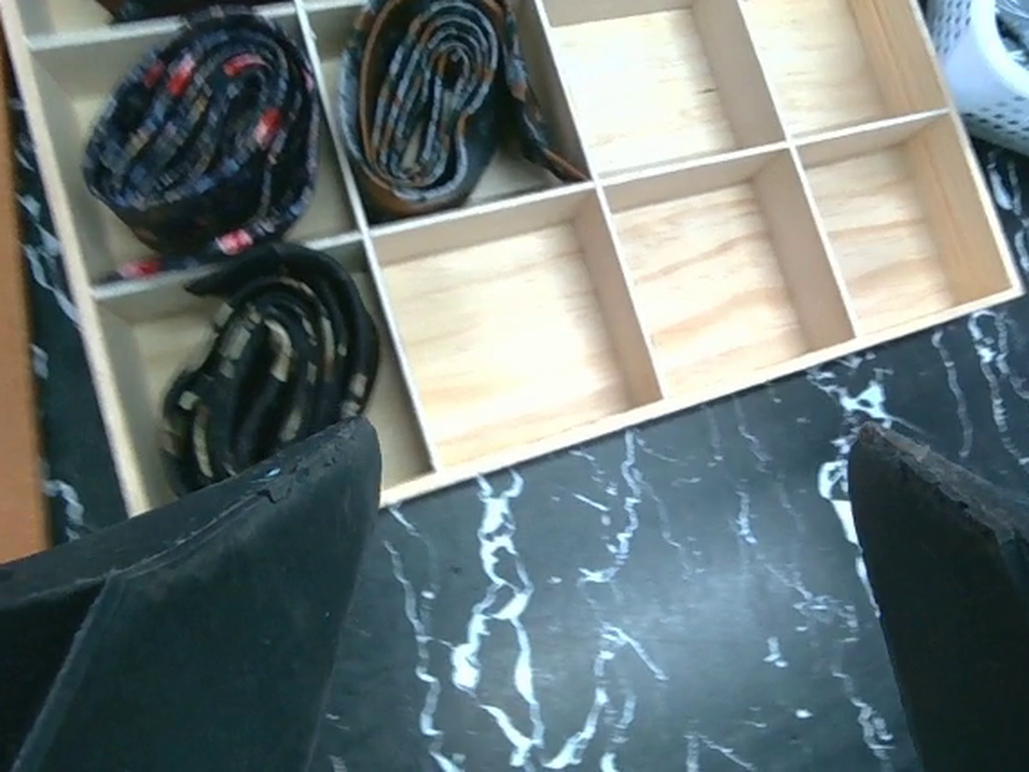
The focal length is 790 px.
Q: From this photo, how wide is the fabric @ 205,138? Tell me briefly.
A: My estimate is 9 centimetres.
